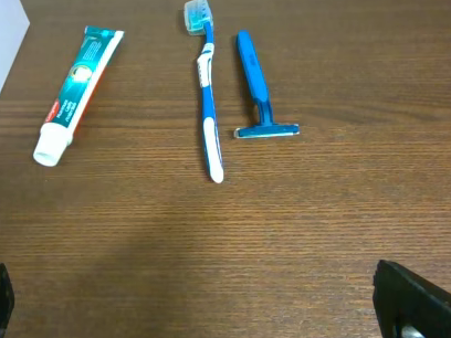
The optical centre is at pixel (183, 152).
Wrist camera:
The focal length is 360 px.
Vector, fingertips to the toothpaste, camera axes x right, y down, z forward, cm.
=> (-7.0, -13.2, 21.4)
